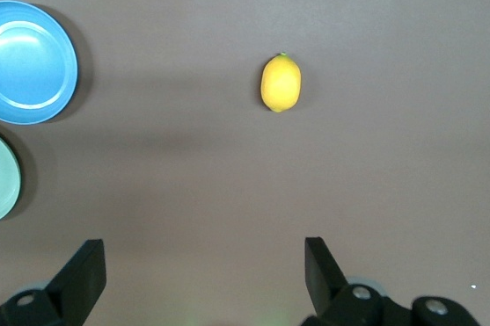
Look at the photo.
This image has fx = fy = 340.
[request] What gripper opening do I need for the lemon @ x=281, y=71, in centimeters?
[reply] 5.9
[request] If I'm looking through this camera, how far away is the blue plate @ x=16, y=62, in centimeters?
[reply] 56.3
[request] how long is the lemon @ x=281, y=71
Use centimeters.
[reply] 9.1
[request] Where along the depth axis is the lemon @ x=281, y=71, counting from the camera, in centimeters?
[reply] 51.2
